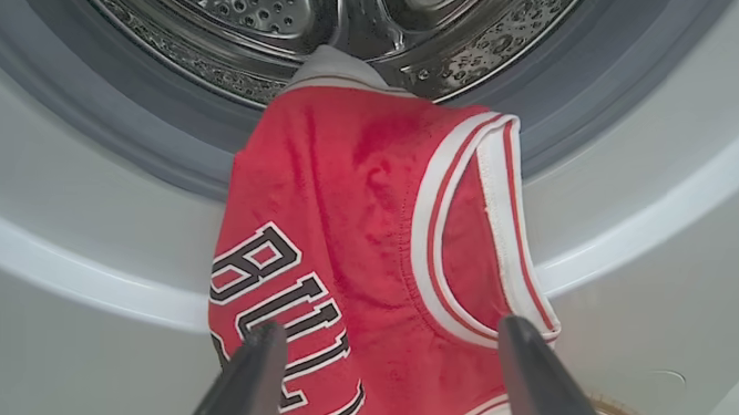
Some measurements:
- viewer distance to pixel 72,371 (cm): 30
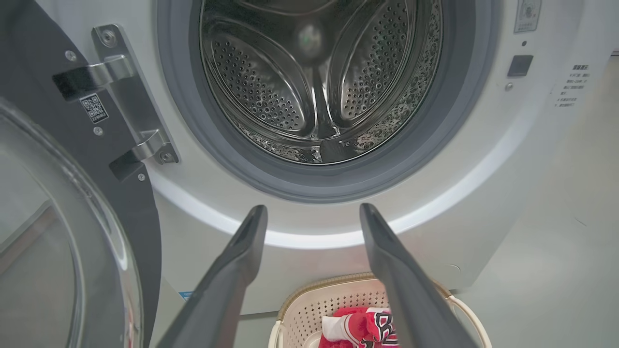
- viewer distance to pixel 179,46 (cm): 19
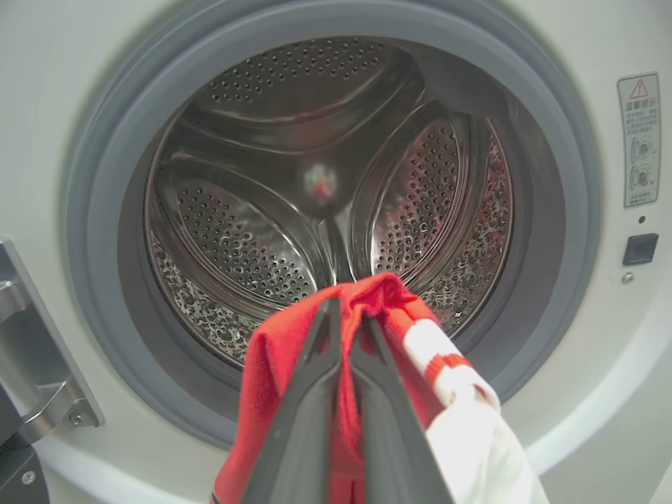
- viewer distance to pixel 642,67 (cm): 19
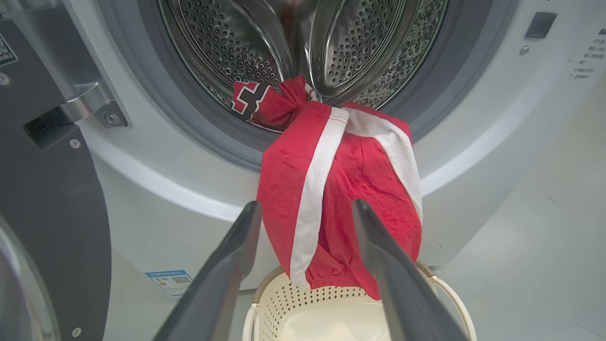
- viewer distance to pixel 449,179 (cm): 26
